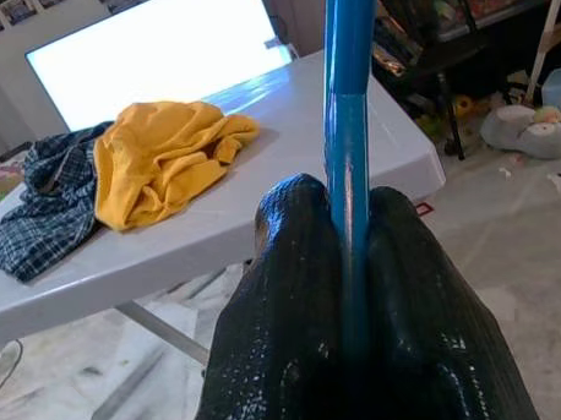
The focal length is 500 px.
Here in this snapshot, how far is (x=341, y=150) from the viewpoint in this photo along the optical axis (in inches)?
3.44

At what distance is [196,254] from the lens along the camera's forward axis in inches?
20.49

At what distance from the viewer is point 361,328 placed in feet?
0.229

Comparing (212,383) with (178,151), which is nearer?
(212,383)

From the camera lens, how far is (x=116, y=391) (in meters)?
1.611

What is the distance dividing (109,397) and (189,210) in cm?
126.9

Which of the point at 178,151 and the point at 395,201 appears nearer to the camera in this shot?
the point at 395,201

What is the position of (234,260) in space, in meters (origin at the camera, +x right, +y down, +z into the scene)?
(-0.048, 0.053, 0.522)

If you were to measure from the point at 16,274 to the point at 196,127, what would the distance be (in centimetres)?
27.9

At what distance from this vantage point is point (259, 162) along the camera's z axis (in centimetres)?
61.6

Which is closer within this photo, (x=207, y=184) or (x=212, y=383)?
(x=212, y=383)

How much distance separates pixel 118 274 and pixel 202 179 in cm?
15.0

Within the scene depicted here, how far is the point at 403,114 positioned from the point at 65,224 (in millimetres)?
448

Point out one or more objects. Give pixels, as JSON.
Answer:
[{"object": "blue hanger bar", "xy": [350, 31]}]

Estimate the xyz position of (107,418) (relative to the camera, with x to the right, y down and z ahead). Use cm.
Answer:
(-52.1, 62.6, 152.2)

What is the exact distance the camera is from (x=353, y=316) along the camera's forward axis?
0.071 meters

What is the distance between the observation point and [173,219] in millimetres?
567

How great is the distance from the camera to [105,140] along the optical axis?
632 mm
